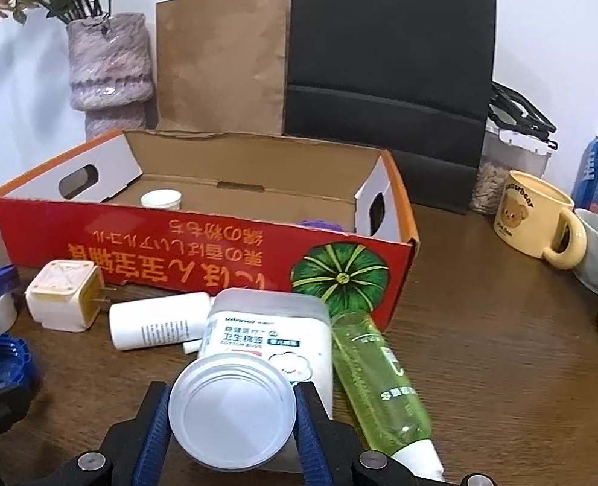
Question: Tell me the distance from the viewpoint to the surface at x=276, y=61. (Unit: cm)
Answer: 45.6

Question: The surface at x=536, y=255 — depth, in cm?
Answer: 37.8

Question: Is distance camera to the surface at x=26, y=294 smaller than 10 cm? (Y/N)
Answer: N.

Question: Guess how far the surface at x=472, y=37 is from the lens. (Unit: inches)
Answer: 14.1

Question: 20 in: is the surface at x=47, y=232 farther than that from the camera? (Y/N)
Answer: N.

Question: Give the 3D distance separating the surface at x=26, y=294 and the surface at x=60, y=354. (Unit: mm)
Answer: 46

